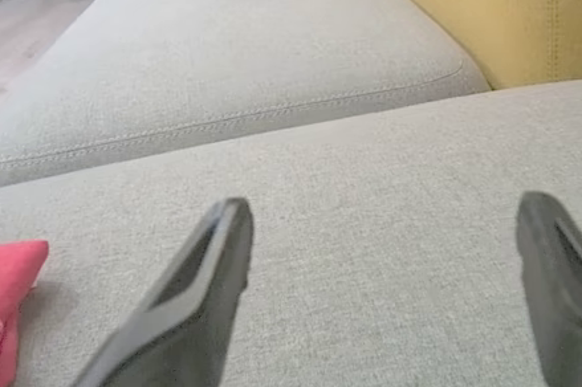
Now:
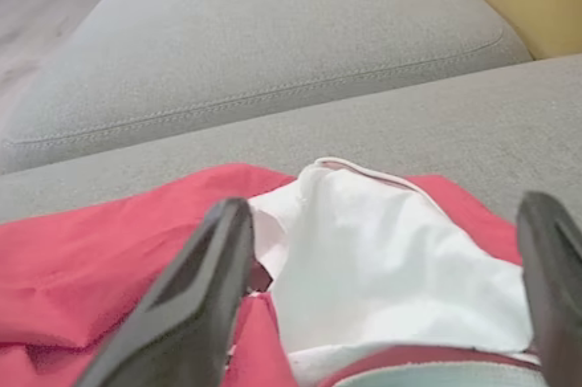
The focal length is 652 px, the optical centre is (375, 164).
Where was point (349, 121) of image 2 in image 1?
[307, 146]
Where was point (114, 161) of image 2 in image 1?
[76, 181]
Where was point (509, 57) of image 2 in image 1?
[468, 87]
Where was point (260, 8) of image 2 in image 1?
[228, 36]
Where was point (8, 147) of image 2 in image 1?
out of view
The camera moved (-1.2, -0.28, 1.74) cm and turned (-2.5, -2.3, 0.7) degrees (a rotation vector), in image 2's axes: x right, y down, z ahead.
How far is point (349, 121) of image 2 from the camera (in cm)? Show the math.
Same point in image 1: (307, 146)
Lens distortion: small
Without the rotation = (307, 146) rotated by (2.5, 2.3, -0.7) degrees = (333, 118)
Disparity in x = 333 − 349 = -16 px
Pixels from centre = 333 − 375 = -42 px
Depth = (focal length × move right − pixels from centre × move ahead) / disparity = (652 × (-1.2) − (-42) × 1.74) / (-16) = (-782.4 − (-73.08)) / (-16) = -709.32 / (-16) = 44.3 cm
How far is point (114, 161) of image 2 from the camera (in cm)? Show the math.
Same point in image 1: (76, 181)
Lens distortion: small
Without the rotation = (76, 181) rotated by (2.5, 2.3, -0.7) degrees = (107, 156)
Disparity in x = 107 − 114 = -7 px, too small to triangulate
Depth by eye ≈ 44.3 cm
